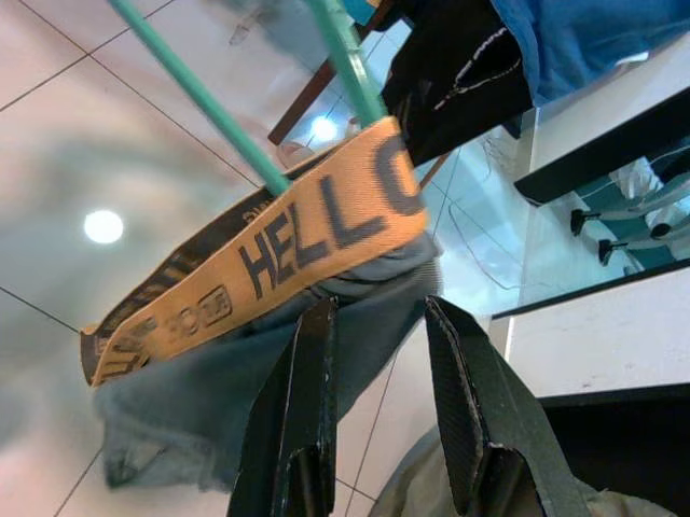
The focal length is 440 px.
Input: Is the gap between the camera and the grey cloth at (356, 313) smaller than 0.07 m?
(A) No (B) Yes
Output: (A) No
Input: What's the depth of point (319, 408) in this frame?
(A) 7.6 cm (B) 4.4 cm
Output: (A) 7.6 cm
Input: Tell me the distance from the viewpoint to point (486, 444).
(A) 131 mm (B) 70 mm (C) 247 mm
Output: (B) 70 mm
